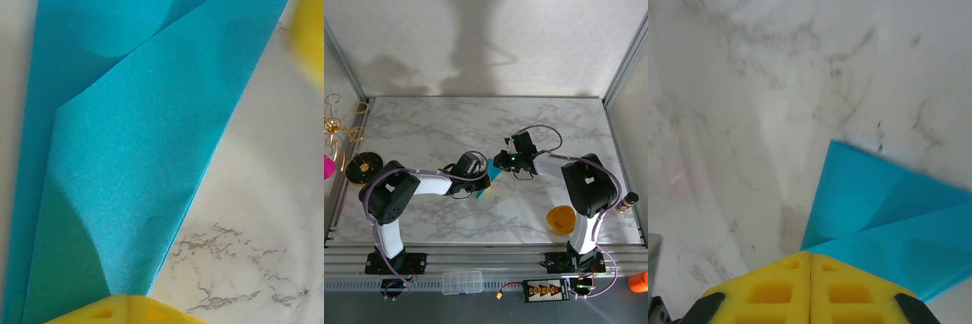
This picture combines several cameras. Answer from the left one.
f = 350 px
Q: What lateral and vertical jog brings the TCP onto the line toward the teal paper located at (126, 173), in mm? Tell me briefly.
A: Go 1 mm left and 36 mm up.
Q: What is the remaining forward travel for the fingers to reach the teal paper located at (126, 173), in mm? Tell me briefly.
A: About 13 mm, forward only.
